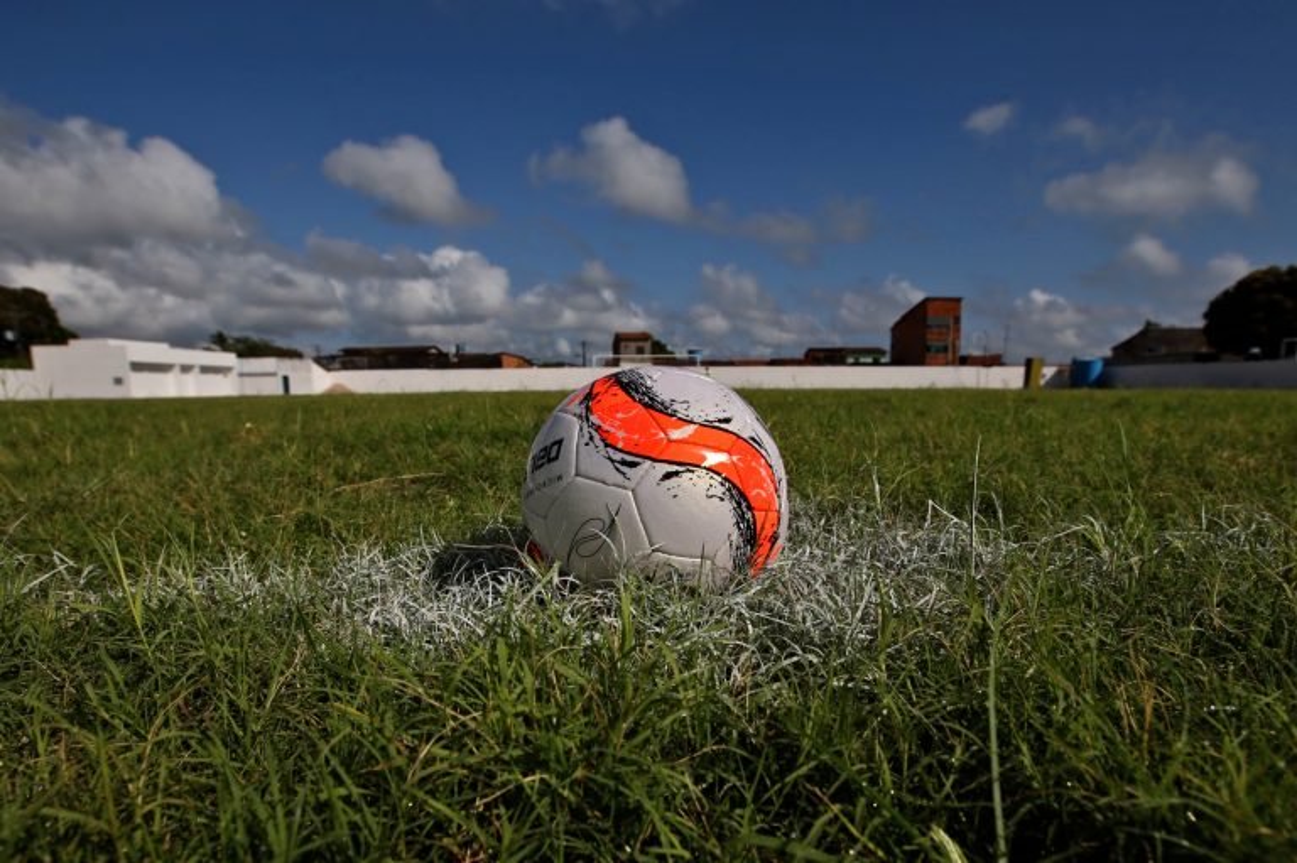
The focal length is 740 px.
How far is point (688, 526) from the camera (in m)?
0.623
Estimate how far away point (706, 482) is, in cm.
62.6
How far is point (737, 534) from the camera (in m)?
0.630
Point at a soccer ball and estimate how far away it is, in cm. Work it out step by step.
Location: (657, 478)
Edges: (529, 468), (786, 488)
Size in pixels = √((786 − 529)² + (488 − 468)²) = 258 px
Actual size ≈ 21.8 cm
Depth = focal length × actual size / size in pixels = 740 × 21.8 / 258 = 62.5 cm
